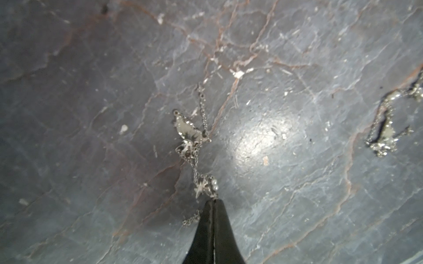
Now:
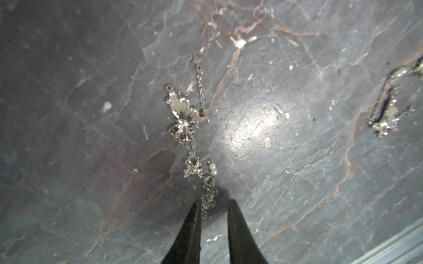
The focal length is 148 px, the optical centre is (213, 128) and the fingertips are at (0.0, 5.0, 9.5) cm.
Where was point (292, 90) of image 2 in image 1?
[287, 113]
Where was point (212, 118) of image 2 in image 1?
[213, 139]
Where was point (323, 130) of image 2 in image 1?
[320, 150]
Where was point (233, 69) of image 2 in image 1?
[233, 96]
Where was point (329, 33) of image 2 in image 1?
[320, 63]
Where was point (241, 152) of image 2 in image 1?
[241, 169]
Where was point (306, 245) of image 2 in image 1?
out of view
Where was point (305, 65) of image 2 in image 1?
[299, 91]
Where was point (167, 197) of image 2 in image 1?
[172, 210]
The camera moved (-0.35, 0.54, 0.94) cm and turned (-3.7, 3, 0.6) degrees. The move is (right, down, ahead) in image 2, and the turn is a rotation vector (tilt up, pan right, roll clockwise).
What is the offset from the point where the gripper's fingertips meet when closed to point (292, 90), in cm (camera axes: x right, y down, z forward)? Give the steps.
Same point in image 1: (287, 113)
Lens distortion: small
Corrected for the turn = (287, 113) rotated by (3.7, -3, -0.6) degrees = (278, 103)
Parallax in x = 278 − 292 = -14 px
Pixels from centre = 278 − 213 = 65 px
Depth = (focal length × move right − pixels from centre × move ahead) ÷ parallax = (148 × (-0.35) − 65 × 0.94) ÷ (-14) = (-51.8 − 61.1) ÷ (-14) = -112.9 ÷ (-14) = 8.1 cm
Right of the camera ≈ 4.3 cm
Down from the camera ≈ -1.9 cm
From the fingertips = (right, down, depth) − fingertips = (4.3, -1.9, 8.1) − (0.0, 5.0, 9.5) = (4.3, -6.9, -1.4) cm
Would closing now pinch that exact spot? no
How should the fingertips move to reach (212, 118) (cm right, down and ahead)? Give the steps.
Same point in image 1: (213, 139)
Lens distortion: small, but non-square pixels can throw off triangulation
Depth ≈ 8.2 cm
Right of the camera = (x − centre x) × depth ÷ focal length = (212 − 213) × 8.2 ÷ 148 = -0.1 cm
Down from the camera = (y − centre y) × depth ÷ focal length = (118 − 128) × 8.2 ÷ 148 = -0.6 cm
From the fingertips = (right, down, depth) − fingertips = (-0.1, -0.6, 8.2) − (0.0, 5.0, 9.5) = (-0.1, -5.6, -1.3) cm
Would closing now pinch that exact spot? no
